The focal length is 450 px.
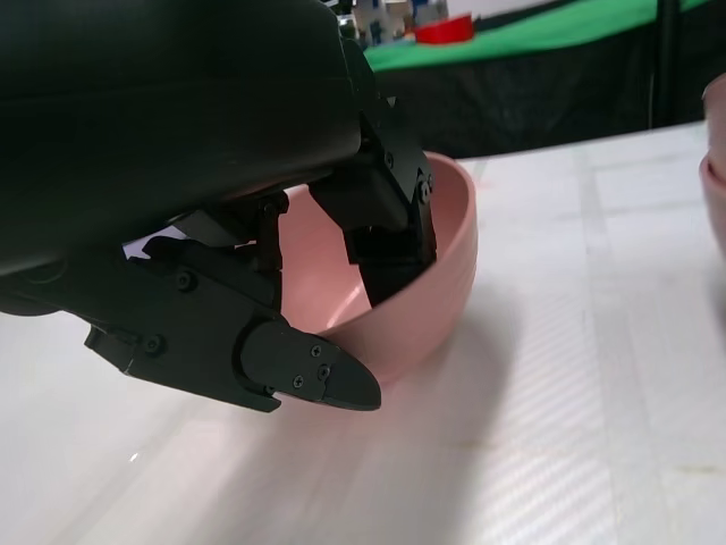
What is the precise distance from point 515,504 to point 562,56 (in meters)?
0.686

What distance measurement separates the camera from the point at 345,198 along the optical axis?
110mm

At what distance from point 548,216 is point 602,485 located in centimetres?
20.5

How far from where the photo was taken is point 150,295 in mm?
78

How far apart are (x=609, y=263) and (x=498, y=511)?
15.2 cm

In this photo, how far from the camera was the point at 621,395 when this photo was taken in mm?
153

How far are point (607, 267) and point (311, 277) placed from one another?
0.486ft

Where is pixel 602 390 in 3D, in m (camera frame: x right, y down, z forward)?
(0.082, 0.041, 0.156)

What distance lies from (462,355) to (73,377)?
23.9 cm

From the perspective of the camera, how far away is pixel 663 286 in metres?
0.201

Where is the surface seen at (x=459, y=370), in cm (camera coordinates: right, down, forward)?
(3.8, 4.1, 18.6)

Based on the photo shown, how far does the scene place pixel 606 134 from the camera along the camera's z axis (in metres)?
0.677

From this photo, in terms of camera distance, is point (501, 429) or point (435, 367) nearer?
point (501, 429)

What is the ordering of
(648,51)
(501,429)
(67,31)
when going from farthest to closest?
1. (648,51)
2. (501,429)
3. (67,31)

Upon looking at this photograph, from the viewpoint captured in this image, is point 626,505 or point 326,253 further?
point 326,253

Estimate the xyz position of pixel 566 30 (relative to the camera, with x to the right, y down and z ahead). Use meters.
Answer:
(0.279, -0.343, 0.629)

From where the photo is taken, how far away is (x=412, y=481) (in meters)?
0.144

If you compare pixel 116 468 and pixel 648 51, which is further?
pixel 648 51

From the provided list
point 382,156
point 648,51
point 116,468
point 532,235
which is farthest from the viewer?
point 648,51

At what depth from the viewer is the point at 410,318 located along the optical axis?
0.132 m

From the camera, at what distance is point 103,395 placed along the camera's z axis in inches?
9.72

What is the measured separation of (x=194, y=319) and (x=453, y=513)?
9.5 centimetres

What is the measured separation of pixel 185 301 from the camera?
0.271 ft
